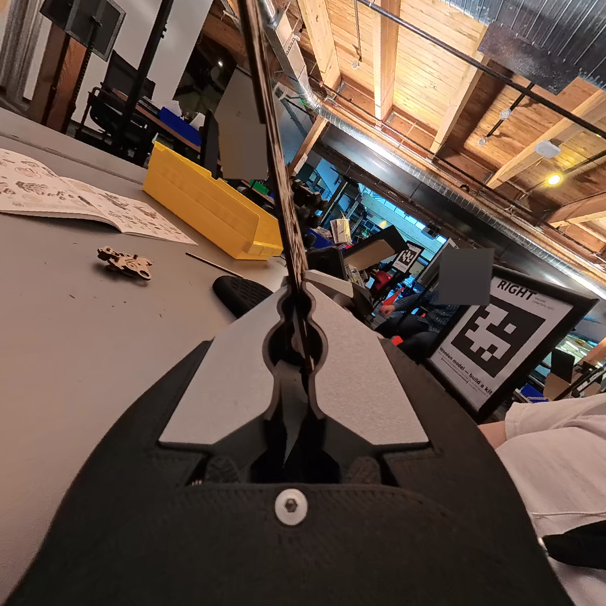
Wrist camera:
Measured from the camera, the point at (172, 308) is 292 mm away.
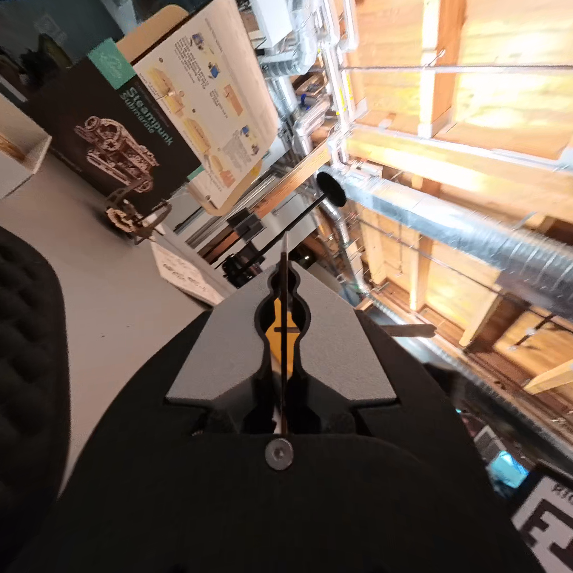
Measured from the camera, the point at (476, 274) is 3968 mm away.
